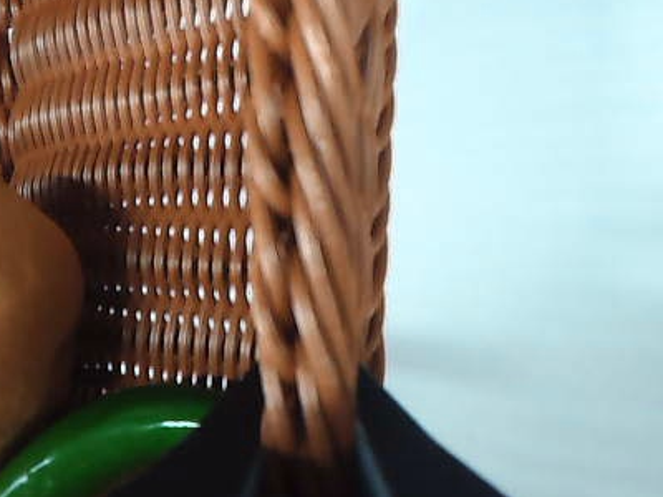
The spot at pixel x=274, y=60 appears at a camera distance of 10.3 centimeters.
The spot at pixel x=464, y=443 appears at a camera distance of 29.8 centimeters.
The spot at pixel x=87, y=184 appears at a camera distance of 21.6 centimeters.
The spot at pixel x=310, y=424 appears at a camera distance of 10.3 centimeters.
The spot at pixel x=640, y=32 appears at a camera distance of 31.5 centimeters.
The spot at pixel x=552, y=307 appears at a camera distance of 29.6 centimeters.
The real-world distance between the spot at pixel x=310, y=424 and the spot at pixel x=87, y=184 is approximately 13.9 centimeters.
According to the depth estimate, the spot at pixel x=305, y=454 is 10.3 centimeters from the camera.
